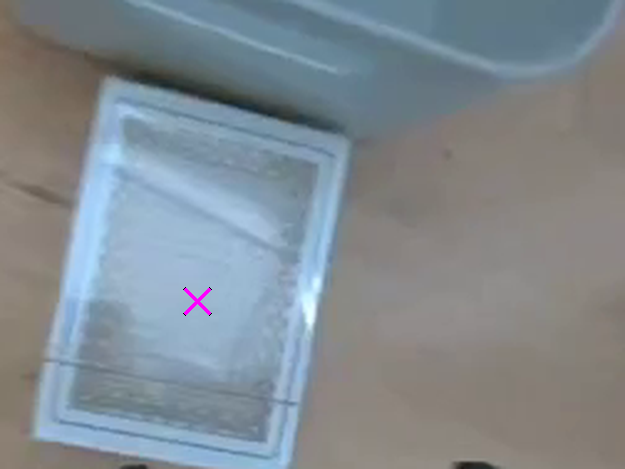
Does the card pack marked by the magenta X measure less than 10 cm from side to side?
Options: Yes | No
Yes
